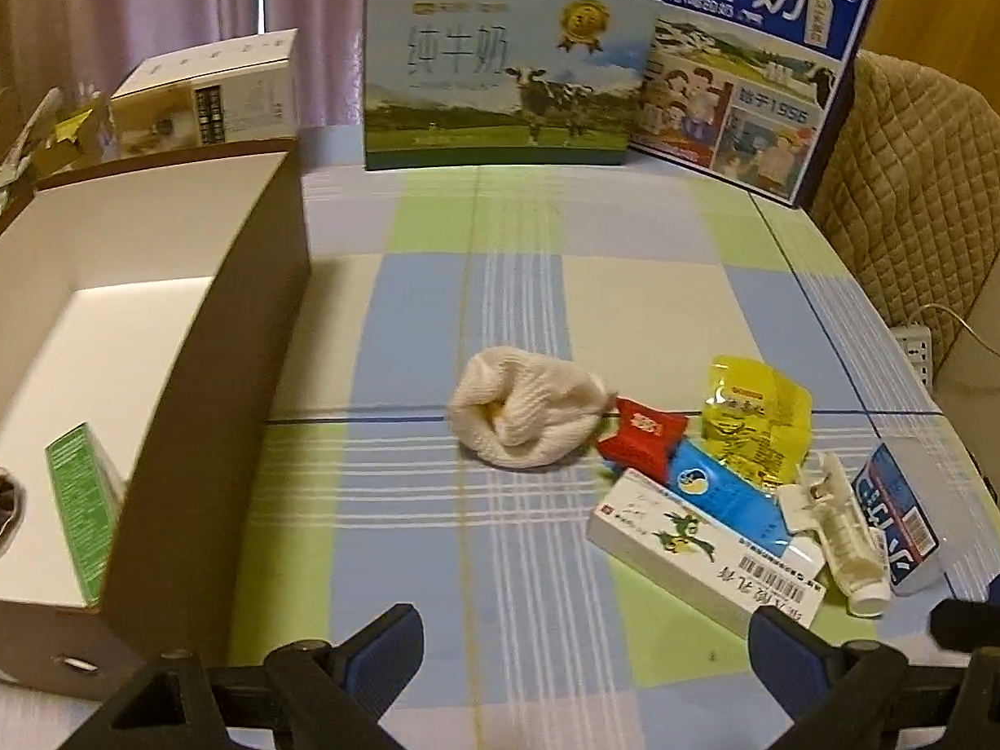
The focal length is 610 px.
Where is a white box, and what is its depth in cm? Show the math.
Position in the image: (654, 531)
Endpoints: (682, 600), (726, 528)
Size in the image = sqrt((726 - 682)^2 + (600 - 528)^2) = 84 px
True size: about 4.4 cm
Distance from the camera = focal length * true size / size in the image = 610 * 4.4 / 84 = 32.0 cm
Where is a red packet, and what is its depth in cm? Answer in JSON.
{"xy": [645, 439], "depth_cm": 33.1}
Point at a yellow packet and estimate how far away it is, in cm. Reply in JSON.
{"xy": [755, 414], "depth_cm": 37.0}
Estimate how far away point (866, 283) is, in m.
0.821
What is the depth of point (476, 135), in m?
0.532
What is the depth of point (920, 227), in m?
0.754
